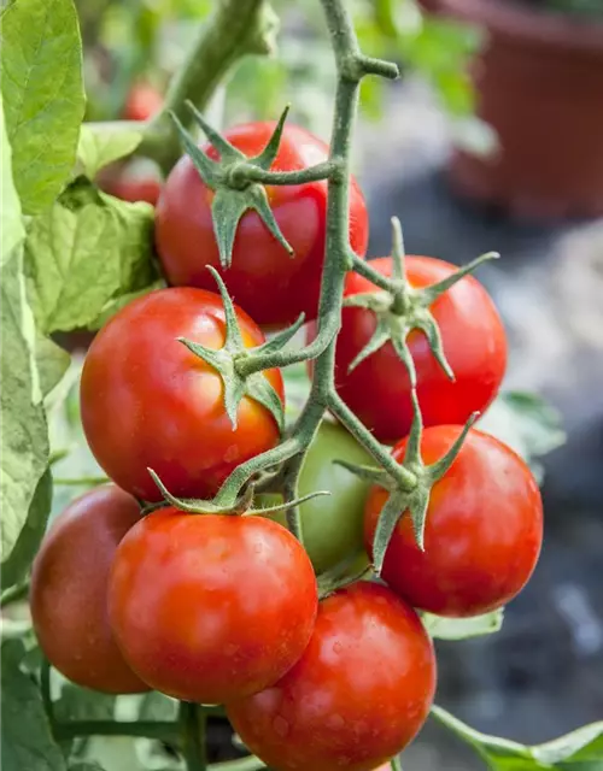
- What width must the gripper clear to close on the unripe green tomato @ (333, 508) in centimeters?
= 4.7
- Estimate how far from the lens the tomato calyx @ (408, 490) is. Measure in centimeters.
= 48.9
- To pick up the green leaf @ (87, 257), how wide is it across in centimeters?
= 5.1
- 3 cm of clearance, enough for the red tomato @ (168, 396)?
= no
- farther from camera: the red tomato @ (168, 396) or the green leaf @ (87, 257)?
= green leaf
